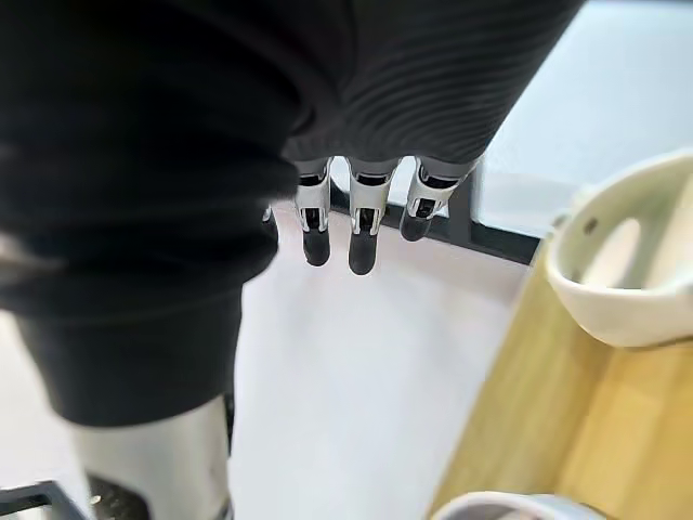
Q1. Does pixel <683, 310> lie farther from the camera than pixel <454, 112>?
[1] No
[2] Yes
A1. 2

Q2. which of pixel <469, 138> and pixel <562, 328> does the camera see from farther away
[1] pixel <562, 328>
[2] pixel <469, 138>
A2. 1

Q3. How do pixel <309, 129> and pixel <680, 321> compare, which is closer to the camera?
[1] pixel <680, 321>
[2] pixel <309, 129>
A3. 2

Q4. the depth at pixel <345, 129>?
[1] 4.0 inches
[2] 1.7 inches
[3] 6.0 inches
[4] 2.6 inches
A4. 4

